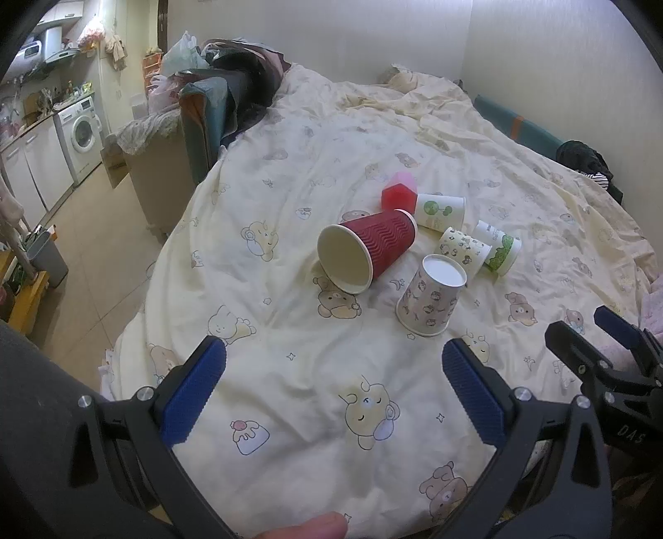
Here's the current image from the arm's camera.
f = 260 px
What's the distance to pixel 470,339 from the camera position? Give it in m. Pixel 470,339 sits about 0.261 m away.
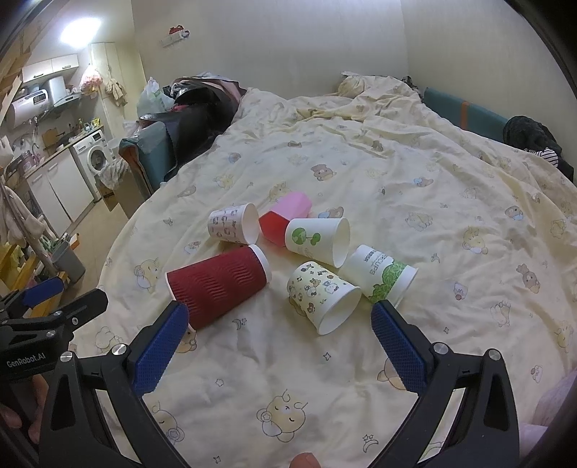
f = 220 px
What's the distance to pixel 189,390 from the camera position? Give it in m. Pixel 189,390 sits about 0.195 m away.
